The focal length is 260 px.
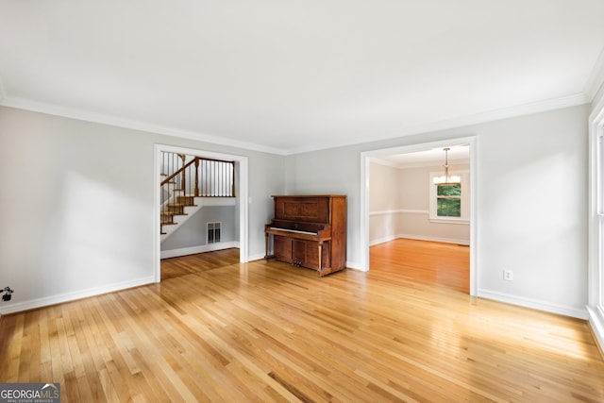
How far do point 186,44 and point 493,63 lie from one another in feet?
8.12

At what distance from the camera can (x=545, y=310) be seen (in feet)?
9.78

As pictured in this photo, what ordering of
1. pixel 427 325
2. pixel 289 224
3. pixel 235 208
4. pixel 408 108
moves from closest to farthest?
pixel 427 325 → pixel 408 108 → pixel 289 224 → pixel 235 208

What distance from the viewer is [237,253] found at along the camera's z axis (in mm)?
6117

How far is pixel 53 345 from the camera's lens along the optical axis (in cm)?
229

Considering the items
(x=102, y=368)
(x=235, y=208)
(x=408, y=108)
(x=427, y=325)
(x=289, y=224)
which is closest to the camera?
(x=102, y=368)

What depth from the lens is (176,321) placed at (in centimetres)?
275

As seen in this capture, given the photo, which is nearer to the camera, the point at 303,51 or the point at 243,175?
the point at 303,51

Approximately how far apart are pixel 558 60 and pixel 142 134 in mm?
4845

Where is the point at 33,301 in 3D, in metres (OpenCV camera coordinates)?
(-3.19, 1.19, 3.06)

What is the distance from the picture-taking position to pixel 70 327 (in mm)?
2635

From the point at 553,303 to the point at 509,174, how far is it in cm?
156

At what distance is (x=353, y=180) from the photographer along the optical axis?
4809mm

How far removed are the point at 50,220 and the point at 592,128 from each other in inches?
241

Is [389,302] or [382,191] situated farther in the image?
[382,191]

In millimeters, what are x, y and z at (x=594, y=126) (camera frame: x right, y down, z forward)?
(2921, -746, 2578)

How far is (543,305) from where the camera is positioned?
3002 mm

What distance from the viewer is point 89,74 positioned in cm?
234

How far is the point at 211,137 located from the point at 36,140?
87.2 inches

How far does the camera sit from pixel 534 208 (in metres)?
3.03

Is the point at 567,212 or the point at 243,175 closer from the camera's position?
the point at 567,212

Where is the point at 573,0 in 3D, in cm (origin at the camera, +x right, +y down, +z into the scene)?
(155, -115, 147)

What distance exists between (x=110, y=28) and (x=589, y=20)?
3.08 m
